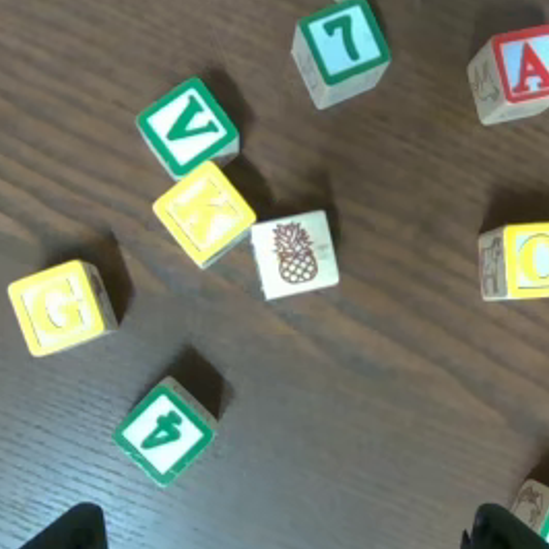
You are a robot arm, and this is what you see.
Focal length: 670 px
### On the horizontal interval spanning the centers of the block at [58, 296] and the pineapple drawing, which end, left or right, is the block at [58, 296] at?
left

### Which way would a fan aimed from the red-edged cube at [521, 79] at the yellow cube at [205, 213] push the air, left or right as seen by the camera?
left

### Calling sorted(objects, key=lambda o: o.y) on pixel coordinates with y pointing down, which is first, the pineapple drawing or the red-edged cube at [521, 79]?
the red-edged cube

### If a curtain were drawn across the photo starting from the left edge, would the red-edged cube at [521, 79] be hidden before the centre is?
no

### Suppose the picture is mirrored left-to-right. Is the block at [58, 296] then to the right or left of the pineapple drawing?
right

